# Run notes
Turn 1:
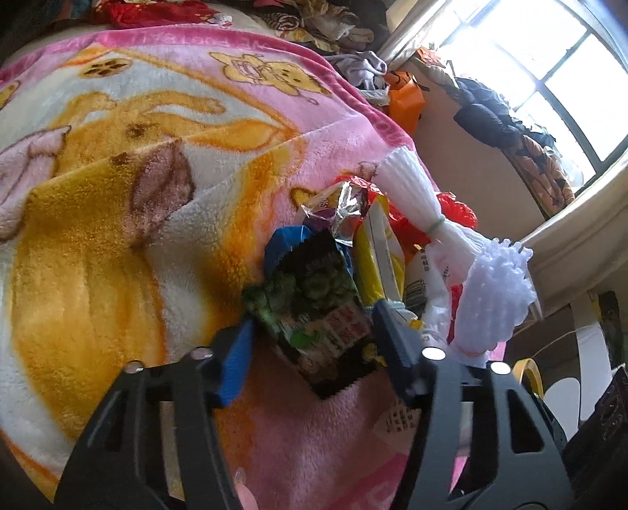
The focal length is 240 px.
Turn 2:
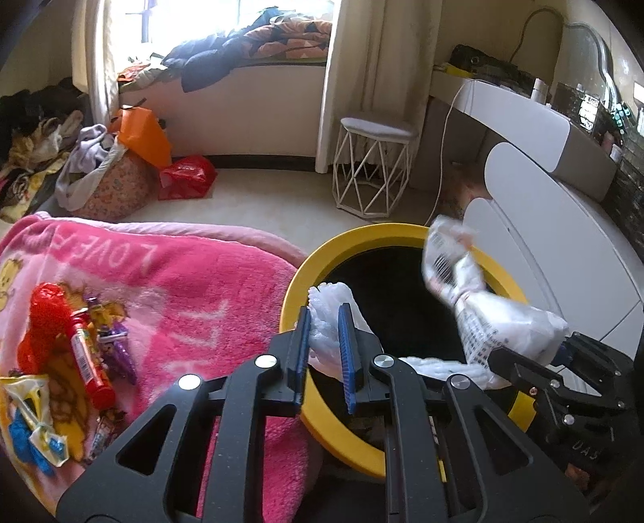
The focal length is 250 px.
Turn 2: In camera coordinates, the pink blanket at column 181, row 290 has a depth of 0.220 meters.
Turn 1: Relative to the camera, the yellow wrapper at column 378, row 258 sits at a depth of 0.165 meters.
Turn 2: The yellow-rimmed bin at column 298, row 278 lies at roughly 0.213 meters from the camera.
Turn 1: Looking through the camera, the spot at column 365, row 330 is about 0.112 meters away.
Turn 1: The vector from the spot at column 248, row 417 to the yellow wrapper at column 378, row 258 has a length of 0.131 meters.
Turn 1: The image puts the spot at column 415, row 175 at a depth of 0.177 meters.
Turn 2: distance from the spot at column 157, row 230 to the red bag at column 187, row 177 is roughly 1.083 meters
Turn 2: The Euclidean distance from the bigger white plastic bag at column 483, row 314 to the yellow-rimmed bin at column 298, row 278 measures 0.150 meters.
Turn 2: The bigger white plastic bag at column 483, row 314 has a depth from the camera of 0.133 meters.
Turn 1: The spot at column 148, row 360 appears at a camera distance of 0.091 meters.
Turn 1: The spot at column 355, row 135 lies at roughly 0.294 meters from the camera.
